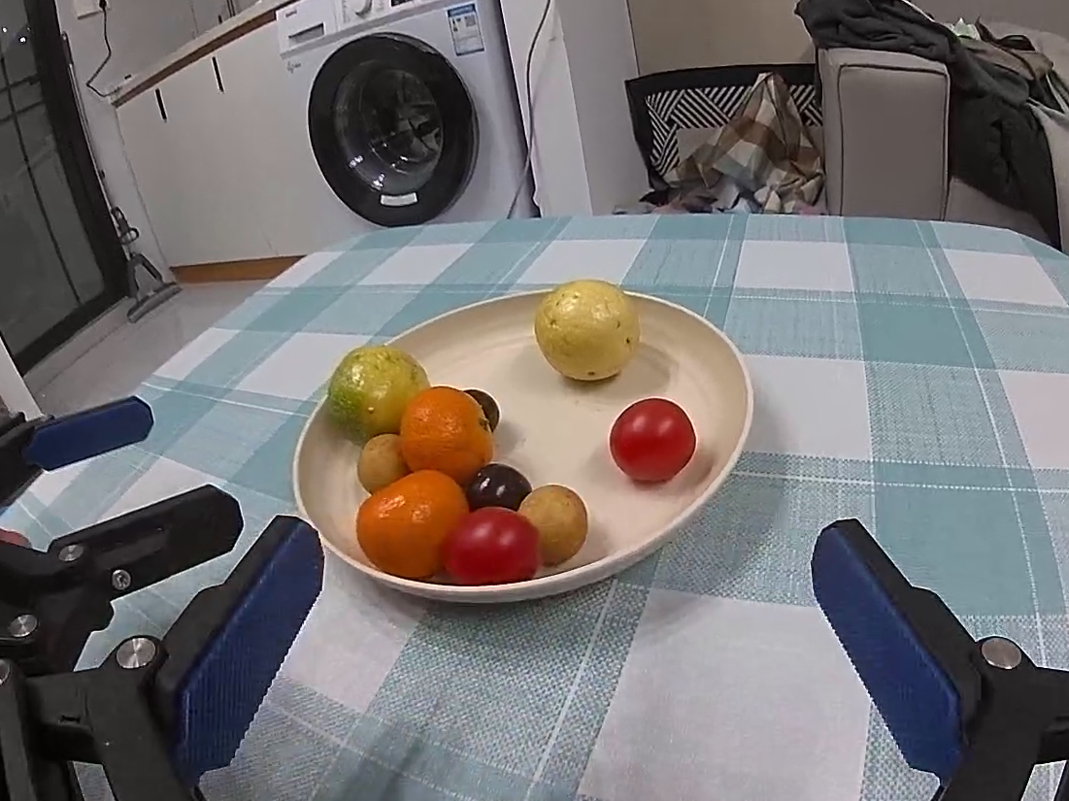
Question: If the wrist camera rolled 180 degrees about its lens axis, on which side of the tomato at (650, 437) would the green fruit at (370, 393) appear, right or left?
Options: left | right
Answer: right

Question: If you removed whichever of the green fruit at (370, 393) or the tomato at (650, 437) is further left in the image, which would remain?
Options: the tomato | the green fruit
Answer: the tomato

